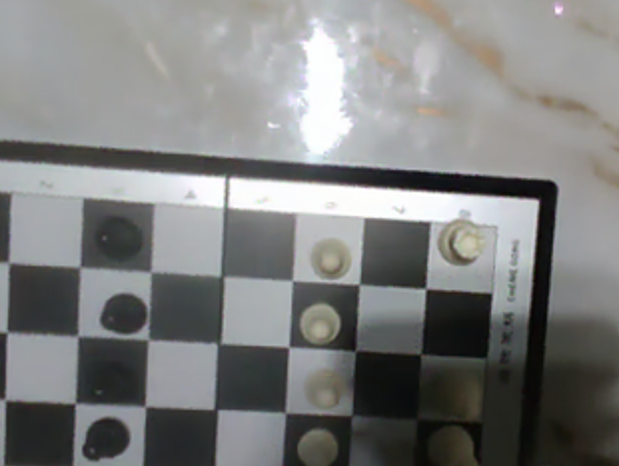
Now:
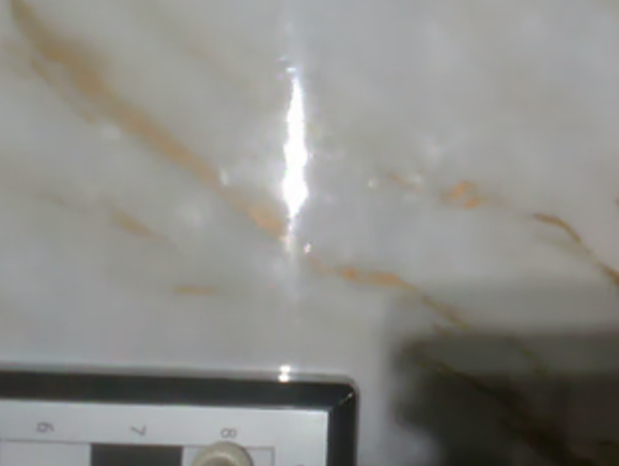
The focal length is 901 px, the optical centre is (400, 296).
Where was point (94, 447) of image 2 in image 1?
[367, 221]
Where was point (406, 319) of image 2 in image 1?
[589, 139]
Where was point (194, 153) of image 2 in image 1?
[434, 2]
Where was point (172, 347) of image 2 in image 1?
[413, 154]
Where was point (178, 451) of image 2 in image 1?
[427, 226]
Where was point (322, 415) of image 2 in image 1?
[534, 202]
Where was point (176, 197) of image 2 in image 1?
[420, 36]
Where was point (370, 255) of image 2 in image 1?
[565, 86]
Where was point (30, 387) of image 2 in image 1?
[320, 175]
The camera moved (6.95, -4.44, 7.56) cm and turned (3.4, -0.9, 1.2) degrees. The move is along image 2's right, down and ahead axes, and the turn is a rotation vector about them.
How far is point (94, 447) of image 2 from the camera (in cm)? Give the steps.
Match in image 1: (367, 221)
Lens distortion: small
With the camera's turn undone = (367, 221) rotated by (-3.4, 0.9, -1.2) degrees = (380, 275)
Shift in x = 380 - 94 = 286 px
Pixels from centre = 380 - 400 = -20 px
Depth = (focal length * move right - pixels from centre * move ahead) / shift = (901 * 6.95 - (-20) * 7.56) / 286 = (6261.95 - (-151.2)) / 286 = 6413.15 / 286 = 22.4 cm
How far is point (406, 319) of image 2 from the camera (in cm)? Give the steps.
Match in image 1: (589, 139)
Lens distortion: small
With the camera's turn undone = (589, 139) rotated by (-3.4, 0.9, -1.2) degrees = (599, 189)
Shift in x = 599 - 406 = 193 px
Pixels from centre = 599 - 400 = 199 px
Depth = (focal length * move right - pixels from centre * move ahead) / shift = (901 * 6.95 - 199 * 7.56) / 193 = (6261.95 - 1504.44) / 193 = 4757.51 / 193 = 24.7 cm
